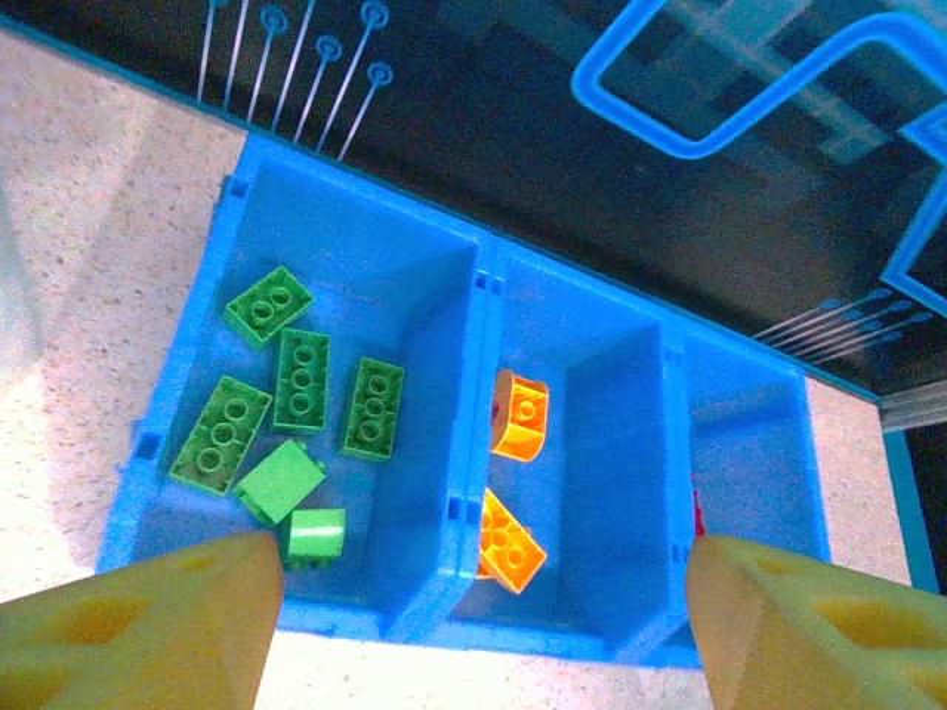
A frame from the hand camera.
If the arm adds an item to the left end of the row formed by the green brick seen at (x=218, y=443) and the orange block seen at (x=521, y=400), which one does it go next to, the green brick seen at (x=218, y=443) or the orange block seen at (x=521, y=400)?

the green brick

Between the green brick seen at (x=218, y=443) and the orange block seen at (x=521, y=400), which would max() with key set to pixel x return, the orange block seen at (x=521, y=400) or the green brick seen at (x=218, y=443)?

the orange block

